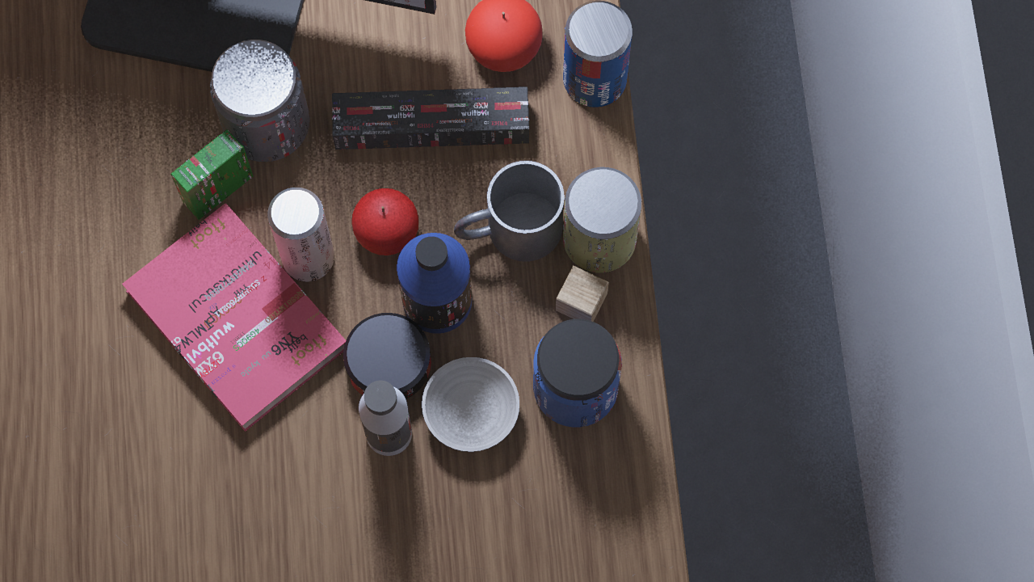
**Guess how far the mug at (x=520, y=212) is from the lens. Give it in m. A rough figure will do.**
~2.2 m

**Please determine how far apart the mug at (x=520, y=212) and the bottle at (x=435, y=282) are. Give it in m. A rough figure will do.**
~0.2 m

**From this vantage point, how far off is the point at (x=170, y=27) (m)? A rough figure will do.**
~2.2 m

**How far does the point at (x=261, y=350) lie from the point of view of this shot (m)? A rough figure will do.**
~2.1 m

